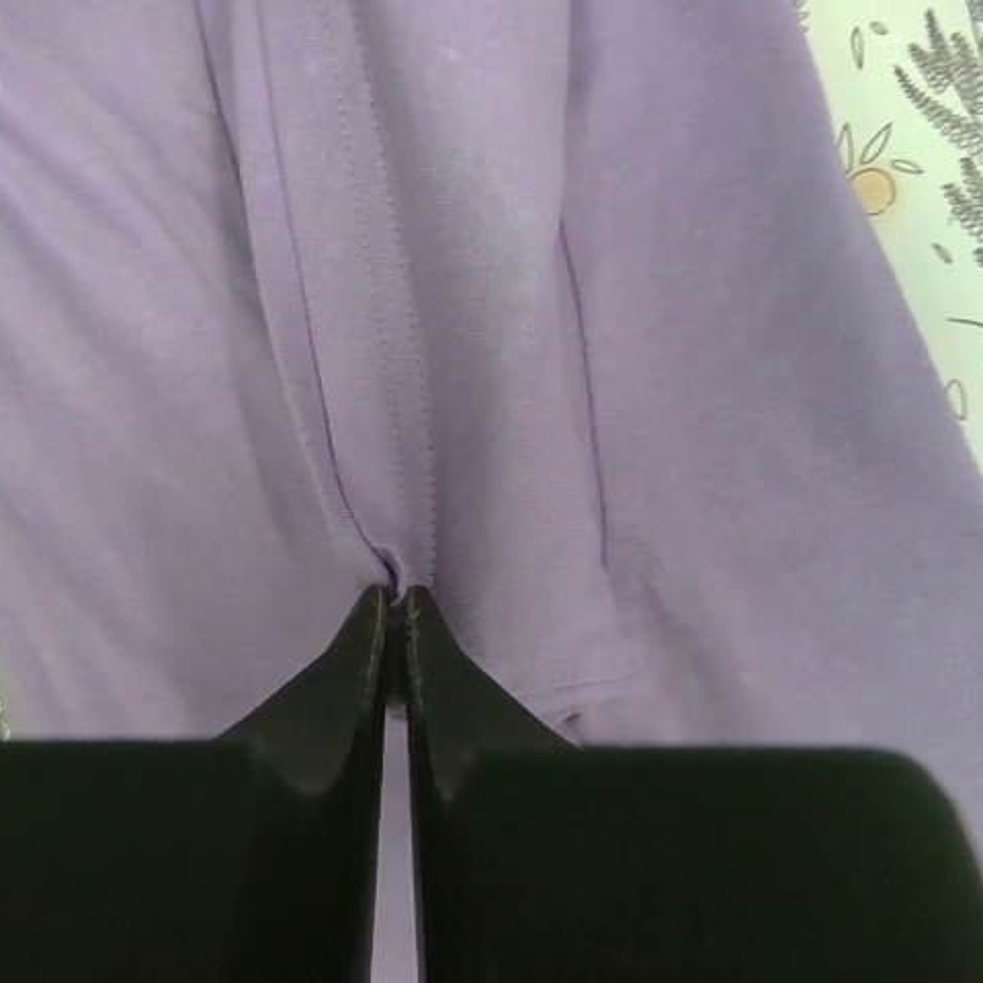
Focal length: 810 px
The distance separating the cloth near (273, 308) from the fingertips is 2.8 inches.
